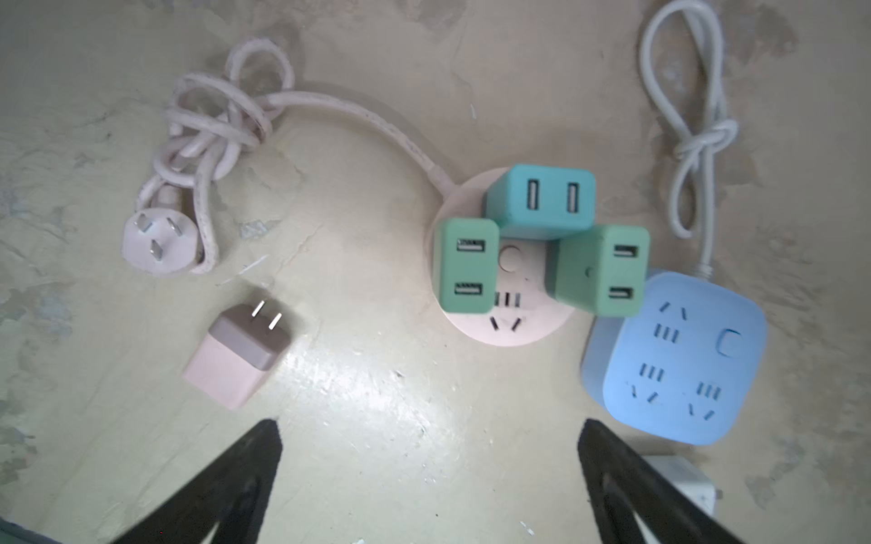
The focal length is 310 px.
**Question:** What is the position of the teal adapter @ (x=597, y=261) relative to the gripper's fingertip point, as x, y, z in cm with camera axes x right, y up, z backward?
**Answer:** [7.8, 5.3, -4.8]

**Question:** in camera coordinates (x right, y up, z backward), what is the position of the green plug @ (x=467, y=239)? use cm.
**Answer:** [1.6, 1.2, -13.6]

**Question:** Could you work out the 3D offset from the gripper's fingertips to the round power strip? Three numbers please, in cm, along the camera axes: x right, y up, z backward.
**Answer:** [5.9, 2.3, -9.5]

